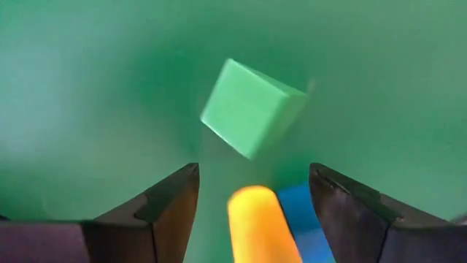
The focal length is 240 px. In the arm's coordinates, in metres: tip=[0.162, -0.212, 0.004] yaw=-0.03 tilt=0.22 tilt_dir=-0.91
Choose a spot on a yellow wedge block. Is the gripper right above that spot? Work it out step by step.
Yellow wedge block: at (263, 243)
Where the gripper would land: (249, 151)
Gap right in the image ≈ -0.002 m
Gap up in the image ≈ -0.016 m
Image right, in the arm's axes = (cos(yaw), sin(yaw)) = (cos(-0.03), sin(-0.03)) = (1.000, -0.030)
Image up, in the arm's axes = (-sin(yaw), cos(yaw)) = (0.030, 1.000)
Move = gap right × image right + gap up × image up = -0.002 × (1.000, -0.030) + (-0.016) × (0.030, 1.000) = (-0.002, -0.016) m
Target = tip + move = (0.162, -0.212) + (-0.002, -0.016) = (0.160, -0.228) m
Distance to move = √((-0.002)² + (-0.016)²) = 0.016 m
Lined up (within 0.02 m)? 0.016 < 0.02, so yes
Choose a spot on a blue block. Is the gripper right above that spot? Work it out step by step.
Blue block: at (294, 196)
Where the gripper would land: (249, 151)
Gap right in the image ≈ 0.023 m
Gap up in the image ≈ -0.021 m
Image right, in the arm's axes = (cos(yaw), sin(yaw)) = (cos(-0.03), sin(-0.03)) = (1.000, -0.030)
Image up, in the arm's axes = (-sin(yaw), cos(yaw)) = (0.030, 1.000)
Move = gap right × image right + gap up × image up = 0.023 × (1.000, -0.030) + (-0.021) × (0.030, 1.000) = (0.022, -0.022) m
Target = tip + move = (0.162, -0.212) + (0.022, -0.022) = (0.184, -0.234) m
Distance to move = √(0.022² + (-0.022)²) = 0.031 m
Lined up (within 0.02 m)? 0.031 ≥ 0.02, so no
